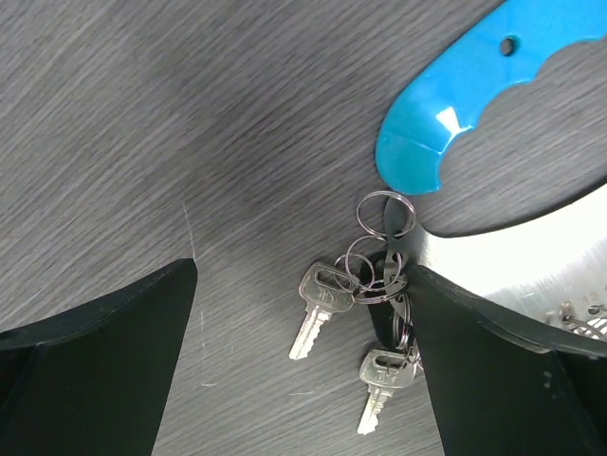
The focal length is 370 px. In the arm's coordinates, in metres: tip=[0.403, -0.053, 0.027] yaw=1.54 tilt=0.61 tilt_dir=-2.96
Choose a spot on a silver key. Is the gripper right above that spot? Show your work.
Silver key: pixel (325, 299)
Spot straight below the gripper: (301, 263)
Offset right in the image ≈ 0.011 m
Offset up in the image ≈ -0.017 m
Image right, in the arm's axes = (cos(yaw), sin(yaw)) = (cos(1.54), sin(1.54)) = (0.031, 1.000)
Image up, in the arm's axes = (-sin(yaw), cos(yaw)) = (-1.000, 0.031)
Move = offset right × image right + offset up × image up = 0.011 × (0.031, 1.000) + (-0.017) × (-1.000, 0.031) = (0.017, 0.010) m
Goal = tip + move = (0.403, -0.053) + (0.017, 0.010) = (0.420, -0.043) m
Length of the move = √(0.017² + 0.010²) = 0.01972 m
Lined up (within 0.02 m)? 0.01972 < 0.02, so yes
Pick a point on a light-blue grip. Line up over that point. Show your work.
Light-blue grip: pixel (441, 104)
Spot straight below the gripper: (301, 263)
Offset right in the image ≈ 0.050 m
Offset up in the image ≈ 0.065 m
Image right, in the arm's axes = (cos(yaw), sin(yaw)) = (cos(1.54), sin(1.54)) = (0.031, 1.000)
Image up, in the arm's axes = (-sin(yaw), cos(yaw)) = (-1.000, 0.031)
Move = offset right × image right + offset up × image up = 0.050 × (0.031, 1.000) + 0.065 × (-1.000, 0.031) = (-0.063, 0.052) m
Goal = tip + move = (0.403, -0.053) + (-0.063, 0.052) = (0.340, -0.001) m
Length of the move = √((-0.063)² + 0.052²) = 0.082 m
Already lined up (within 0.02 m)? 0.082 ≥ 0.02, so no
